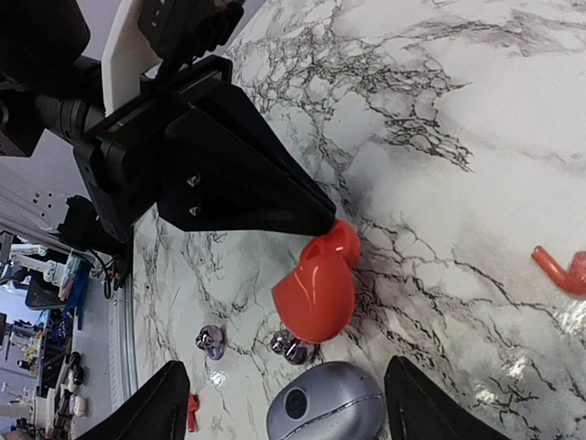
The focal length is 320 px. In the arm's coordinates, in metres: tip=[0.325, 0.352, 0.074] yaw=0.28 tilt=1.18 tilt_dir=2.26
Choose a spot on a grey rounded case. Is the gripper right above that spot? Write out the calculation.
Grey rounded case: at (334, 402)
Where the gripper would land: (358, 378)
Offset right in the picture ≈ -0.008 m
Offset up in the picture ≈ -0.010 m
Picture right, in the arm's axes = (cos(yaw), sin(yaw)) = (cos(0.28), sin(0.28)) = (0.961, 0.276)
Picture up, in the arm's axes = (-sin(yaw), cos(yaw)) = (-0.276, 0.961)
Move = offset right × picture right + offset up × picture up = -0.008 × (0.961, 0.276) + (-0.010) × (-0.276, 0.961) = (-0.005, -0.012) m
Goal = tip + move = (0.325, 0.352) + (-0.005, -0.012) = (0.320, 0.340) m
Distance to move = √((-0.005)² + (-0.012)²) = 0.013 m
Lined up (within 0.02 m)? 0.013 < 0.02, so yes
